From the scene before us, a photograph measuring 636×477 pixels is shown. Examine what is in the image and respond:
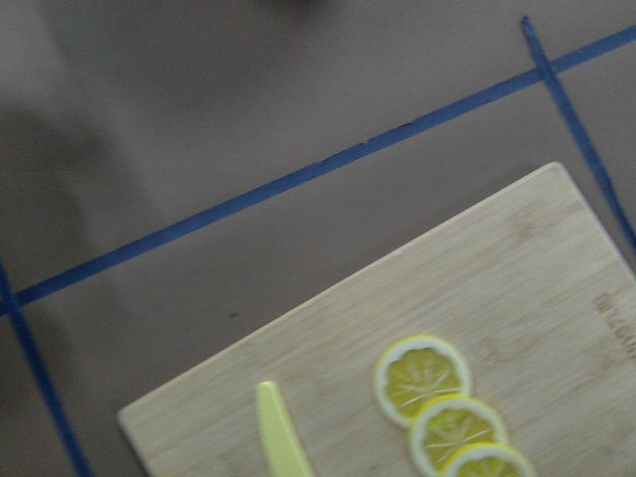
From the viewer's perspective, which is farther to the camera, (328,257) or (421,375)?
(328,257)

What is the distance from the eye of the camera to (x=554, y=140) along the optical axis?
307 millimetres

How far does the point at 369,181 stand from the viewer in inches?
12.22

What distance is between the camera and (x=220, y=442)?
288mm

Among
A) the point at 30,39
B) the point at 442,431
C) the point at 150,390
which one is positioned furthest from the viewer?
the point at 30,39

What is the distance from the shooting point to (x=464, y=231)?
29.1cm

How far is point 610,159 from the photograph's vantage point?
1.000 ft

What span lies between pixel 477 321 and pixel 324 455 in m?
0.125

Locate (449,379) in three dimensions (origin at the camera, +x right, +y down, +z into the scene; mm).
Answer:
(80, 84, 282)

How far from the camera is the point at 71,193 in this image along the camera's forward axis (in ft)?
1.040

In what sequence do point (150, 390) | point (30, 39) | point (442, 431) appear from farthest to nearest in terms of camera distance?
point (30, 39), point (150, 390), point (442, 431)

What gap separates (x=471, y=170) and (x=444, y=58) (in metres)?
0.079

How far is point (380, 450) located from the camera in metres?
0.283

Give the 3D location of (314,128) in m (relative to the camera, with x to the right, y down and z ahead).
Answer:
(-0.003, -0.077, 0.315)

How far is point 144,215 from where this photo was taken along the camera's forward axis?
31.4 cm

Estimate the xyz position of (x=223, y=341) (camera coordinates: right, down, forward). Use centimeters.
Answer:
(-6.3, 6.6, 30.5)

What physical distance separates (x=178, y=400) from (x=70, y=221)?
143mm

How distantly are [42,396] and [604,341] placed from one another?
1.188 feet

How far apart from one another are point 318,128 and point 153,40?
132 mm

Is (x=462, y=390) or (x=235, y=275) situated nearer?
(x=462, y=390)

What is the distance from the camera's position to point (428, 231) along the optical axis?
0.295m

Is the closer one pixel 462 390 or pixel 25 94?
pixel 462 390

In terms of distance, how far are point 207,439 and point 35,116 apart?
9.81 inches
